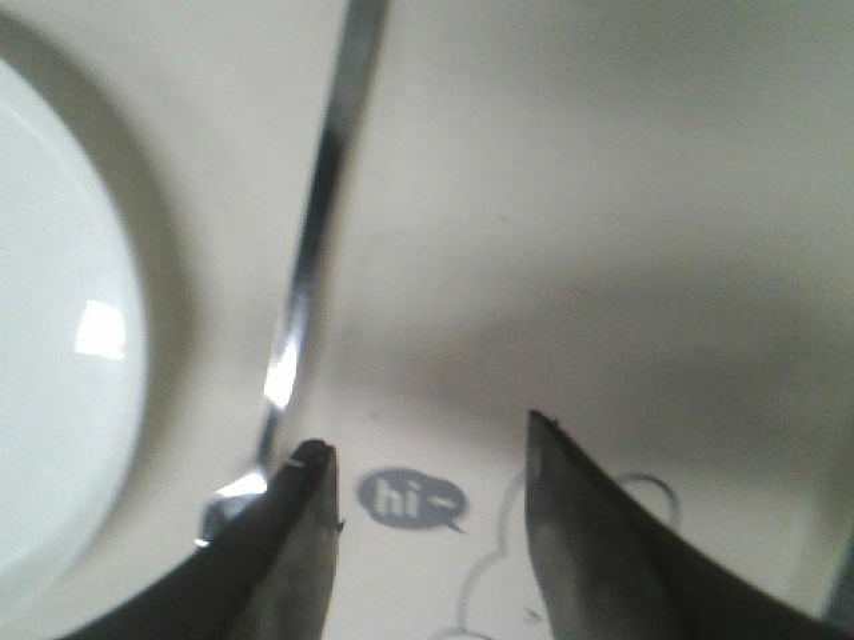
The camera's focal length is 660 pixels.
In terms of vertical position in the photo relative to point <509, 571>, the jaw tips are further up.
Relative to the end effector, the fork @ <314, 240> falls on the left.
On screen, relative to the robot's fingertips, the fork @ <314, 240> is higher.
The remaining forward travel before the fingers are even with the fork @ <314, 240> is 7 cm.
